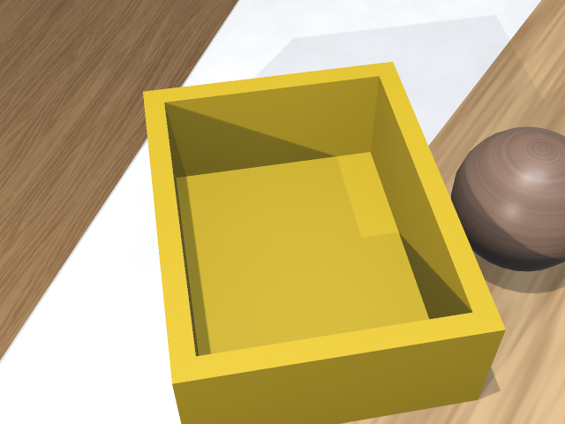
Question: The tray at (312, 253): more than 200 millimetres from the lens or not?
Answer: yes

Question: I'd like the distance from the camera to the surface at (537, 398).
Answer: 277 millimetres

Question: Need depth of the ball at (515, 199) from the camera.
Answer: 276 millimetres

